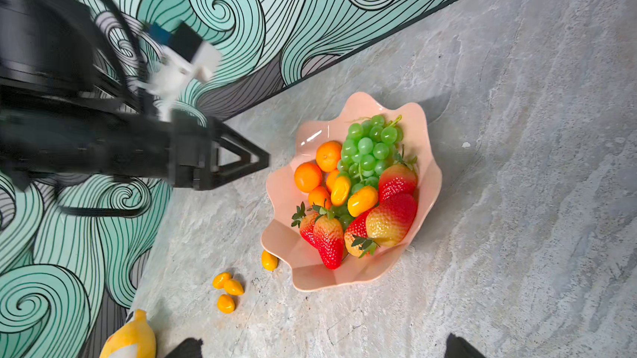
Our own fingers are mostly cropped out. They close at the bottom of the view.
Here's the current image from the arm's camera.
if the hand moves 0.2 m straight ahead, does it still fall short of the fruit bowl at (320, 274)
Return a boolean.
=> false
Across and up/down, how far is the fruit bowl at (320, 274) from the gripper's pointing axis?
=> right: 0.003 m, down: 0.114 m
